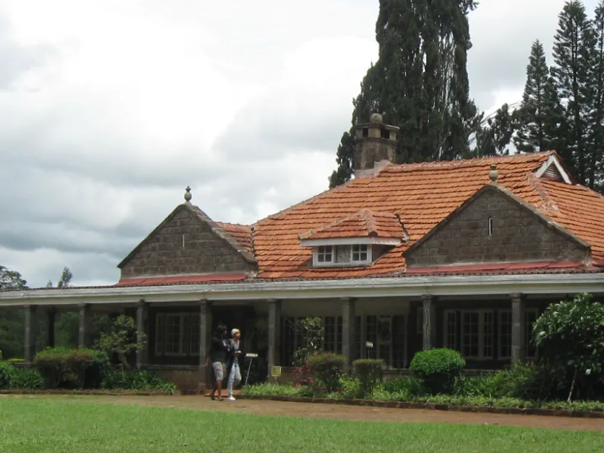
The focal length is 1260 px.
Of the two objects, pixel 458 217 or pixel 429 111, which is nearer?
pixel 458 217

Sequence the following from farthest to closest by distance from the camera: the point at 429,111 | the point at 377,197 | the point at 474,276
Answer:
1. the point at 429,111
2. the point at 377,197
3. the point at 474,276

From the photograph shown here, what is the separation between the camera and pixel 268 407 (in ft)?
76.7

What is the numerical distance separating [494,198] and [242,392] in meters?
6.79

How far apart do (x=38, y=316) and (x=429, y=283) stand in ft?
45.7

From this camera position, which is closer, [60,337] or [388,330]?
[388,330]

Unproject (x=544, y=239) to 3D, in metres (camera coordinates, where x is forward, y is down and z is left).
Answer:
(26.24, 0.26, -5.09)

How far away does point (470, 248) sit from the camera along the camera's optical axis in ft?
90.0

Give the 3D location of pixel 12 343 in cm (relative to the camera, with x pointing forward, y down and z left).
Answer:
(4845, 431, 1056)

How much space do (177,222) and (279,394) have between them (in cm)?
848

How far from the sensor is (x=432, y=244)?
28239 mm

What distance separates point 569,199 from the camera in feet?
95.5

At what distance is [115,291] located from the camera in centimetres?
3211

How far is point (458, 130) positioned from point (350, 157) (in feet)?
13.3

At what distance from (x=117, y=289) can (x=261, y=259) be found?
3.57m

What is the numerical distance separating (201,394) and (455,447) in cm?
1518

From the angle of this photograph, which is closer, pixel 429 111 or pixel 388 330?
pixel 388 330

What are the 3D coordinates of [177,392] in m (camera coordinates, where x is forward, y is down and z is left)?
(29.45, 3.78, 2.80)

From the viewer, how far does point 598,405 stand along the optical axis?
20707 mm

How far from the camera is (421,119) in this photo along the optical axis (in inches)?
1712

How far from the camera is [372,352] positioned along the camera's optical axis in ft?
97.8

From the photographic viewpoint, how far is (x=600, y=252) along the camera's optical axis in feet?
85.5

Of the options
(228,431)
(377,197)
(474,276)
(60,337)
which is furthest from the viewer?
(60,337)
